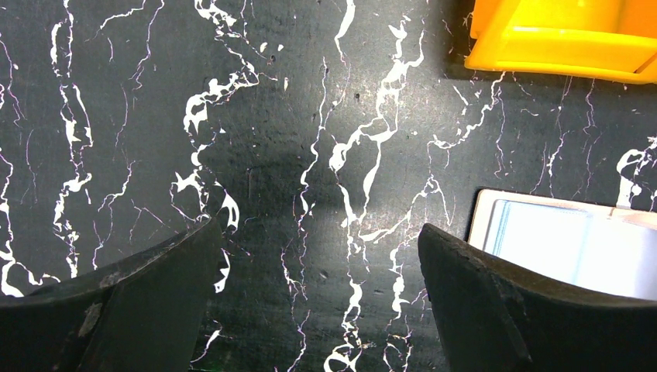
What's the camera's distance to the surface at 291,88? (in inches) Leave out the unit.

9.3

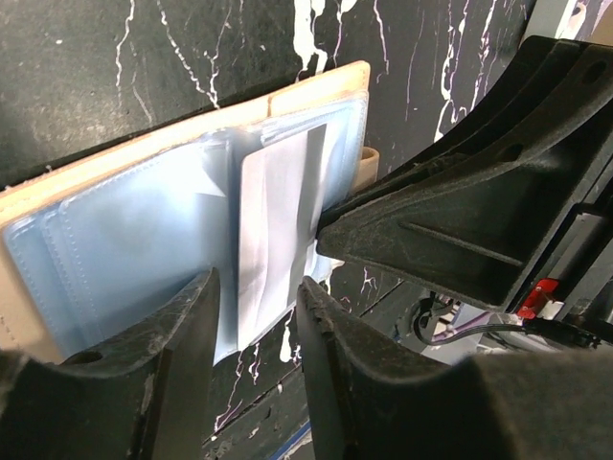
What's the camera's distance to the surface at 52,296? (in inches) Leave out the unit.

3.9

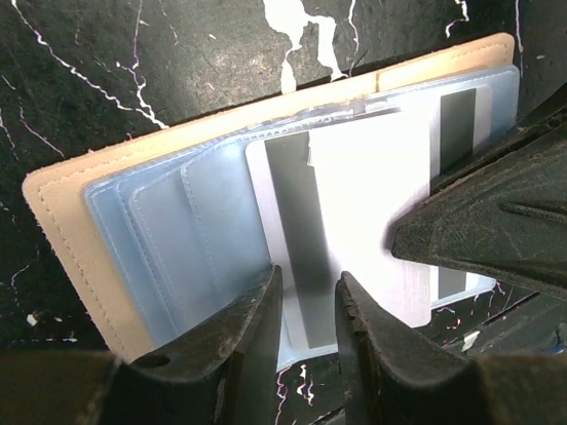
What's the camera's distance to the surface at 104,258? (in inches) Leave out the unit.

5.0

